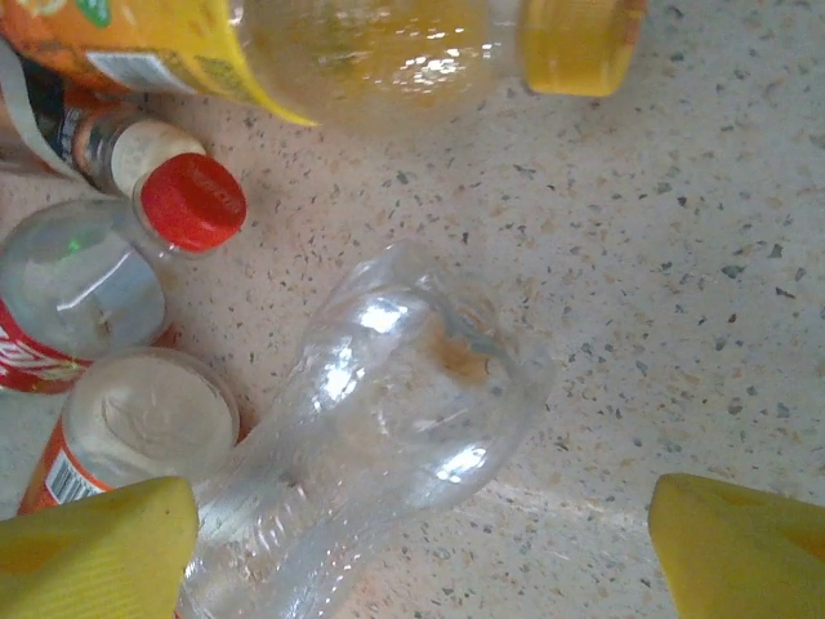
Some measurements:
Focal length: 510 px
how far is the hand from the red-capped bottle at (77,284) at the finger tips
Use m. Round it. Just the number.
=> 0.16
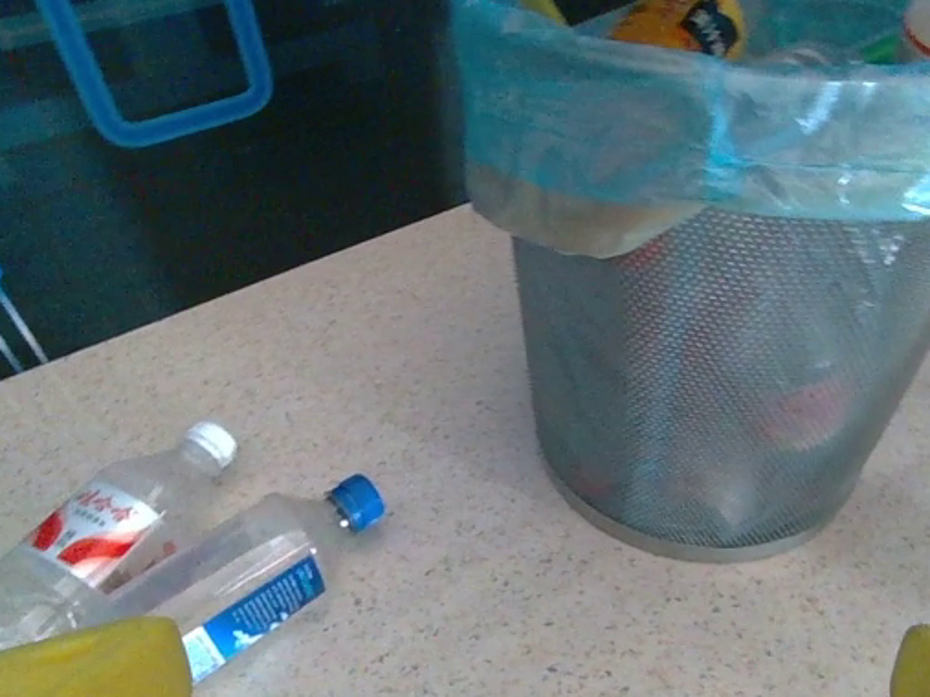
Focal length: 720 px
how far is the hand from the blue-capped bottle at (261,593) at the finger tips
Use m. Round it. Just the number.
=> 0.31
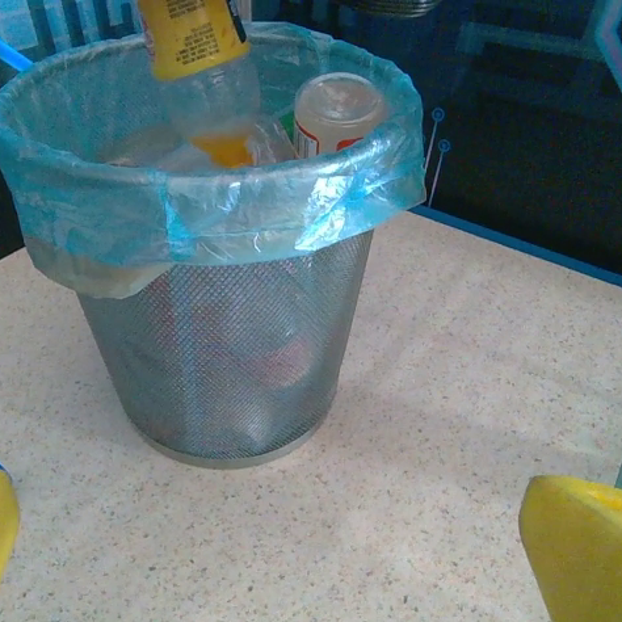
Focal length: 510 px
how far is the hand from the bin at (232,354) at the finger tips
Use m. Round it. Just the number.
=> 0.24
